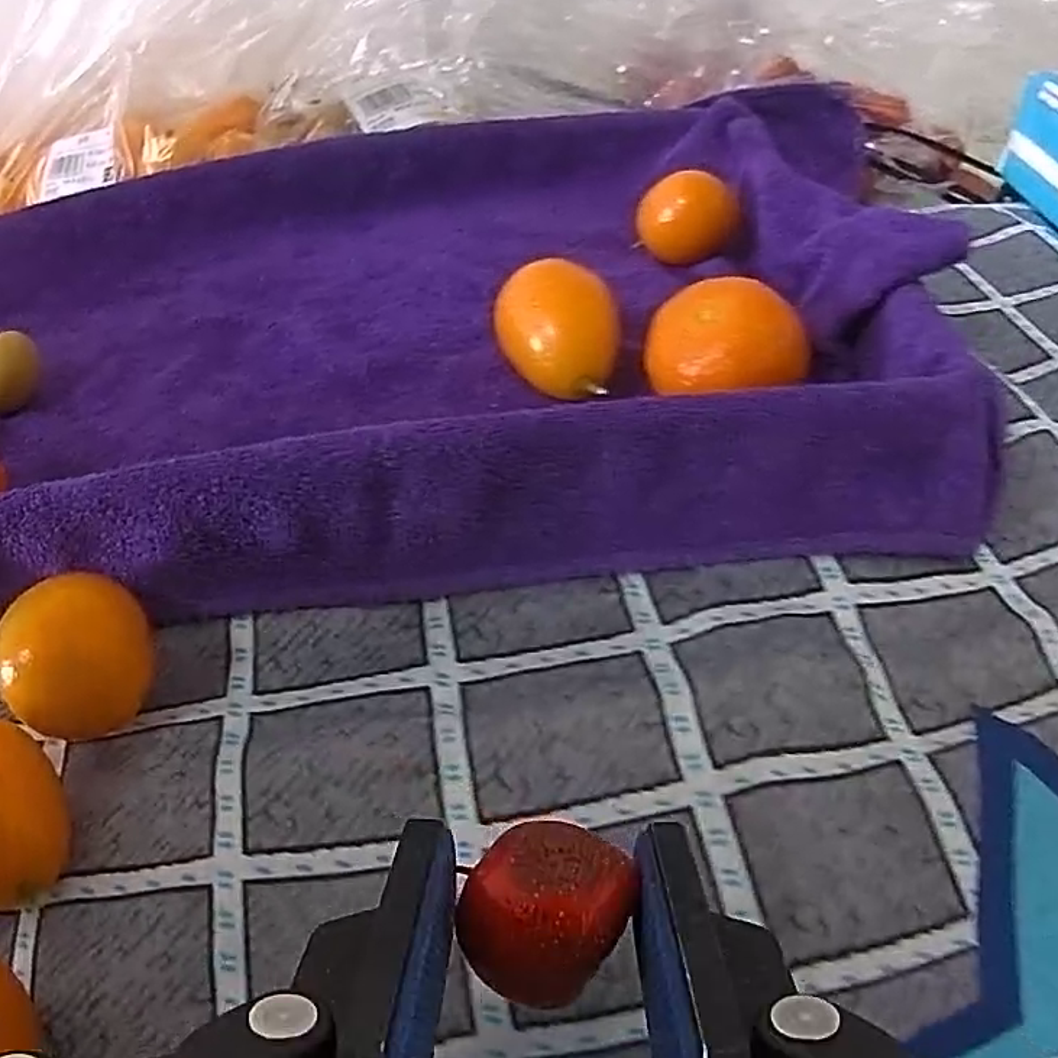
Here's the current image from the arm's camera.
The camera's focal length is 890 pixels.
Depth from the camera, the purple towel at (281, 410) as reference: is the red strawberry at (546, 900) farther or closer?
closer
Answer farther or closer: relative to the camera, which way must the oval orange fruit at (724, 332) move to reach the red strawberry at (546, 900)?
closer
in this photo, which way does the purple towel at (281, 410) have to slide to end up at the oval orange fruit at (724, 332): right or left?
right
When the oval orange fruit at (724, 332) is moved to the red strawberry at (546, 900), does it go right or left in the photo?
left
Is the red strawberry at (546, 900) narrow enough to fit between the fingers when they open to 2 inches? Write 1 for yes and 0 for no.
1
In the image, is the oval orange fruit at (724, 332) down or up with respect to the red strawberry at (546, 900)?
up
